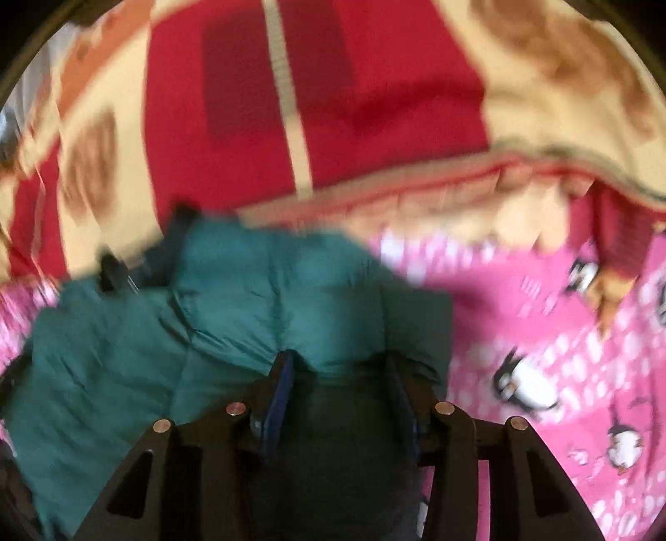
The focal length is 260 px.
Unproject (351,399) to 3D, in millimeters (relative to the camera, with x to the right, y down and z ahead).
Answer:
(7, 47, 109)

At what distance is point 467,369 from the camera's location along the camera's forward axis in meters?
0.139

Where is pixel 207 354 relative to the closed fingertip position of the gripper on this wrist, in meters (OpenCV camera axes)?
(-0.077, -0.001, 0.007)

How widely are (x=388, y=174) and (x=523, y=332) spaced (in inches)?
5.62

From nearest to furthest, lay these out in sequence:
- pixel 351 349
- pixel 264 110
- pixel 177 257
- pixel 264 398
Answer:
pixel 264 398 → pixel 351 349 → pixel 264 110 → pixel 177 257

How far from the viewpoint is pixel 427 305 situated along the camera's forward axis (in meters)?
0.123

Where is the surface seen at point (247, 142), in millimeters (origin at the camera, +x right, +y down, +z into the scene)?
(-63, -109, 154)

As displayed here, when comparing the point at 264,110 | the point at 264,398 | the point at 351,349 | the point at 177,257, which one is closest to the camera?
the point at 264,398

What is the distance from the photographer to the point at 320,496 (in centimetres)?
7.5

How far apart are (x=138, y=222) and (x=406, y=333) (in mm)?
253

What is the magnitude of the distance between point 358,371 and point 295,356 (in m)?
0.030

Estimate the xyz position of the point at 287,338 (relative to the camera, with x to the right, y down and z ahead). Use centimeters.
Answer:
(-2.4, 2.1, 12.4)

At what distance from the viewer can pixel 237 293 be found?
0.145 metres

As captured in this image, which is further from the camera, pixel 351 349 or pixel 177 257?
pixel 177 257

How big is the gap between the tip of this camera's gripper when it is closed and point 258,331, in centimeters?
4.5

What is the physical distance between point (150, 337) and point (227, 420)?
0.384 feet

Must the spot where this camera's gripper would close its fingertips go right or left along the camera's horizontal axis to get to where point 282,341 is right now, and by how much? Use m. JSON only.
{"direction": "left", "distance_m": 0.027}

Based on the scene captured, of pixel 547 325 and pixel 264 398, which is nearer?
pixel 264 398

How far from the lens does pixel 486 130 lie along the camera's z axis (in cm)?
12.3

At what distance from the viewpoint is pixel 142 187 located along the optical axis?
17.3cm

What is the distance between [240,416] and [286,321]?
2.44 inches

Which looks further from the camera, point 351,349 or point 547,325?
point 547,325

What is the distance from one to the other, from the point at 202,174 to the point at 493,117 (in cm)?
21.8

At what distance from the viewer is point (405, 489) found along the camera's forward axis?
7.9 cm

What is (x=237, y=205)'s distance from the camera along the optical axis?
0.176 m

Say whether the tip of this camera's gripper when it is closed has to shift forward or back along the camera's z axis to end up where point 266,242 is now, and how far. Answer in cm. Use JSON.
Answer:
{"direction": "forward", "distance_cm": 2.8}

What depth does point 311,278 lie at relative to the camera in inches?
5.70
